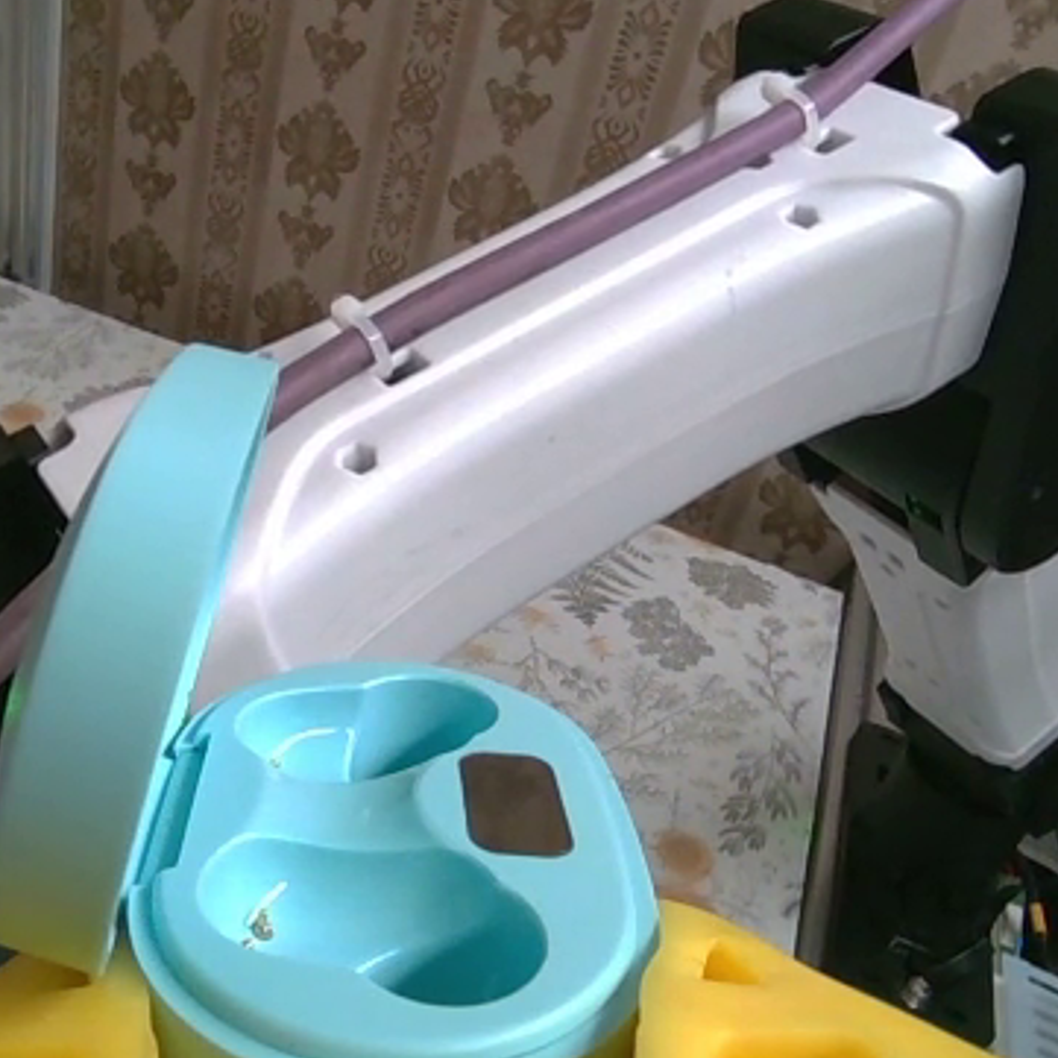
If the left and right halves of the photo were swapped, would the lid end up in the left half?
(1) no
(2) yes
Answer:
1
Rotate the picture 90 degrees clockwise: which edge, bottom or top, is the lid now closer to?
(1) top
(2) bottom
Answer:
1
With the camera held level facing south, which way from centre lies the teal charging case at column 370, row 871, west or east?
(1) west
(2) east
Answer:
2
